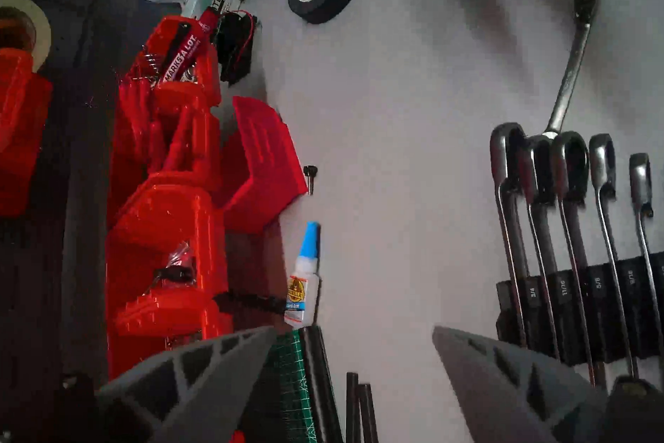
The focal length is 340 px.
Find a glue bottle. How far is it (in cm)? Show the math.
Location: (304, 282)
Opposite edges: (298, 327), (311, 221)
Span in the image = √((311 − 298)² + (327 − 221)²) = 107 px
True span ≈ 10.9 cm
Depth = focal length × true span / span in the image = 340 × 10.9 / 107 = 34.6 cm
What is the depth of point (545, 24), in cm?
22.9
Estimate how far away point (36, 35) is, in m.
0.29
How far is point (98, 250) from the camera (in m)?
0.40
